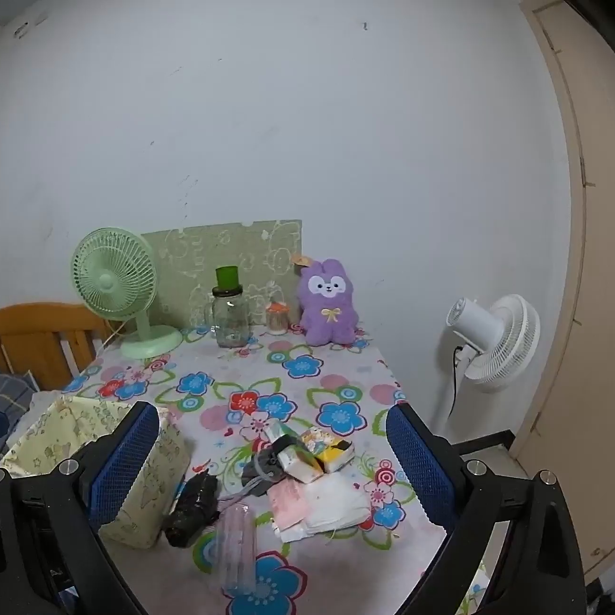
<question>Of the green desk fan and the purple plush, which has the smaller depth? Return JSON.</question>
<answer>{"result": "green desk fan"}</answer>
<question>Planning a pinch grasp on the purple plush: how wide is it, in cm? Return JSON.</question>
<answer>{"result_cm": 12.4}</answer>
<question>Kindly provide the distance between the green desk fan at (114, 278) and the purple plush at (325, 289). [cm] Return JSON.</question>
<answer>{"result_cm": 47.7}</answer>
